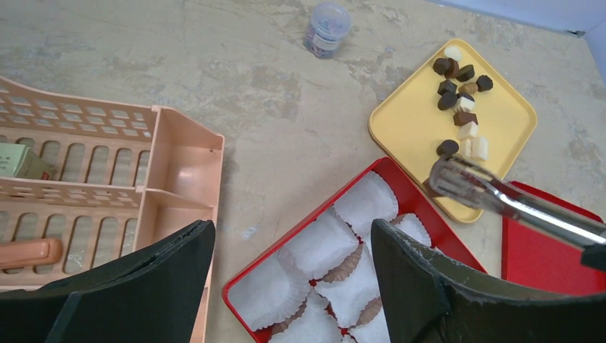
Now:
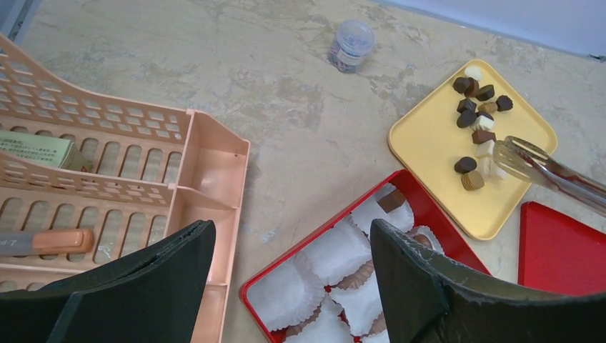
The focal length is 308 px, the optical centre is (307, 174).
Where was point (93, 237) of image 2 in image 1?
[62, 246]
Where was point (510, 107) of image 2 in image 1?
[490, 87]
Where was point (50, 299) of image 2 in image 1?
on the gripper
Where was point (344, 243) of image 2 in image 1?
[328, 235]
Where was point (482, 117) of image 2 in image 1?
[463, 98]
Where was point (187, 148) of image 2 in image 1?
[155, 147]
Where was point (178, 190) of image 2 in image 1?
[147, 193]
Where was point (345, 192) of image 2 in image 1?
[327, 183]
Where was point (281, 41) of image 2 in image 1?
[253, 28]
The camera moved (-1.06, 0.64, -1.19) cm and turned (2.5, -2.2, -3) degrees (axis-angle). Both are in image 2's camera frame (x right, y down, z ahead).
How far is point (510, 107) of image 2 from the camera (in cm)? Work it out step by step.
In image 1: (490, 87)
Lens distortion: small
Corrected for the turn = (490, 87) rotated by (-2.5, 2.2, 3) degrees = (508, 110)
Shift in y = 110 - 107 = 3 px, too small to triangulate
Estimated depth ≈ 54.0 cm
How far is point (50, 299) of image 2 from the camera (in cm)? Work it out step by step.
In image 1: it moves with the camera, so can't triangulate
Estimated depth ≈ 5.3 cm
